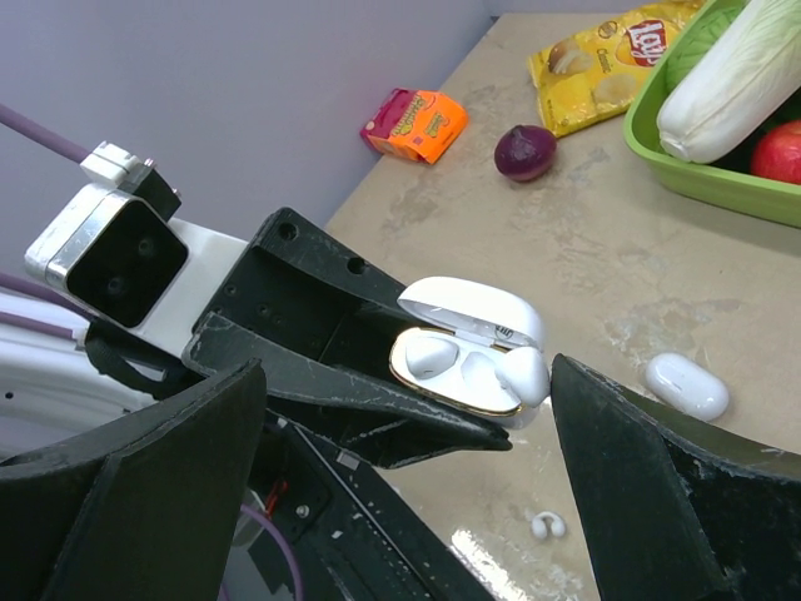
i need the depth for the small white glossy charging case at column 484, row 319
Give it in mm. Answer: About 155 millimetres
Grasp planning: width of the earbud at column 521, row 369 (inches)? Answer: About 0.7 inches
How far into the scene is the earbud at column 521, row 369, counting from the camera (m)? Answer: About 0.150 metres
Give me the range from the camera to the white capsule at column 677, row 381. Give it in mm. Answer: About 406 millimetres
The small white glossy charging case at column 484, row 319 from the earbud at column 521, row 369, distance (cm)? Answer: About 1.9 centimetres
